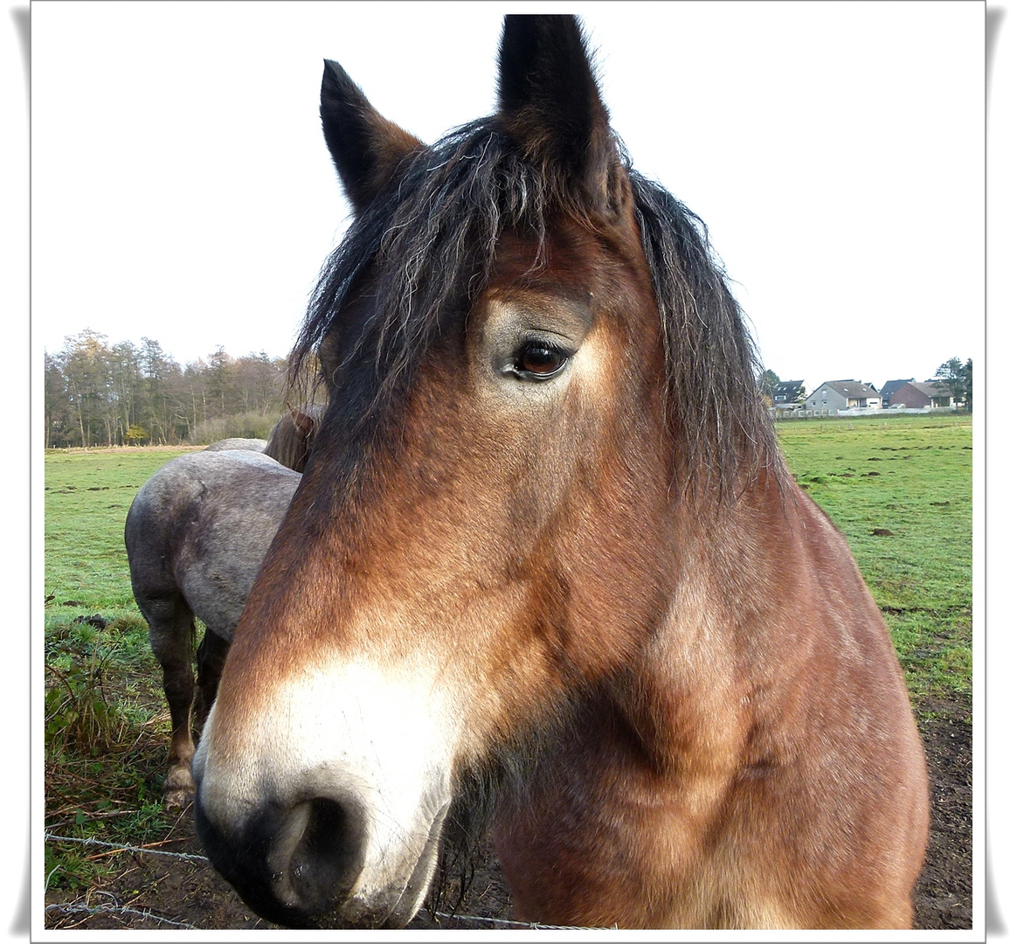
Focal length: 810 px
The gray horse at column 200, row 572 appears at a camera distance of 3.27 meters.
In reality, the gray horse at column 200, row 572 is 0.55 meters wide.
